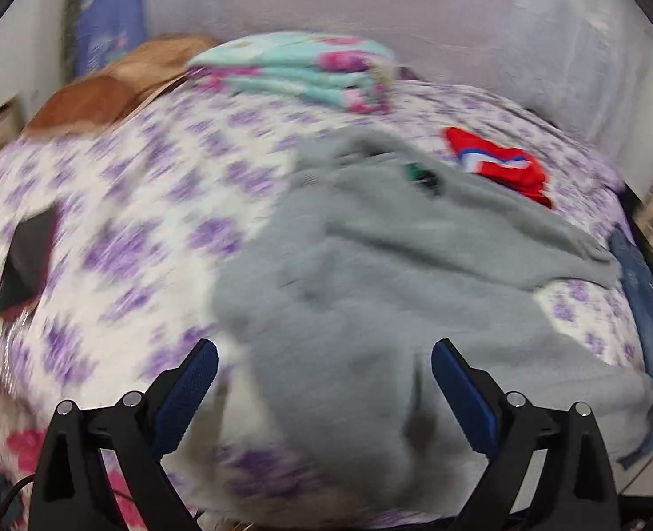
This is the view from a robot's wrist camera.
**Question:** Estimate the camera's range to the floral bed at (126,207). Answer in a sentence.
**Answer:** The picture puts the floral bed at (126,207) at a depth of 20.2 cm.

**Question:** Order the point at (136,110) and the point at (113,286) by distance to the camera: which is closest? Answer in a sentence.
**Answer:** Of the point at (136,110) and the point at (113,286), the camera is closer to the point at (113,286).

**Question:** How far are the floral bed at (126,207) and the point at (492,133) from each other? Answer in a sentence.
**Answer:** The vector from the floral bed at (126,207) to the point at (492,133) has a length of 79.6 cm.

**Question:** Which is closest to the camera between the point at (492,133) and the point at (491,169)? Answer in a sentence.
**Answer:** Between the point at (491,169) and the point at (492,133), the nearer to the camera turns out to be the point at (491,169).

